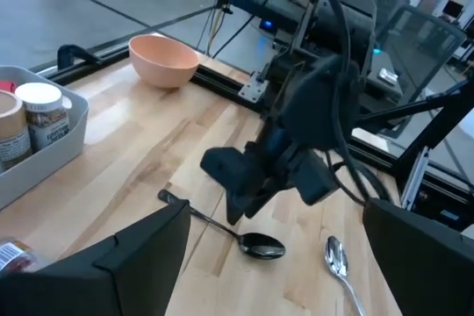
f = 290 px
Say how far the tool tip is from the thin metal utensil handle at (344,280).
Approx. 14.6 in.
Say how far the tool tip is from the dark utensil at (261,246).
Approx. 12.0 in.
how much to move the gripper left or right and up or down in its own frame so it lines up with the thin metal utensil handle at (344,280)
Right: 4.9 in, down: 10.1 in.
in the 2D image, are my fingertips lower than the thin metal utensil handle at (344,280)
No.
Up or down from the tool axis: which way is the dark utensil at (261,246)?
Down.
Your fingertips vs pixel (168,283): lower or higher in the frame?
Higher.
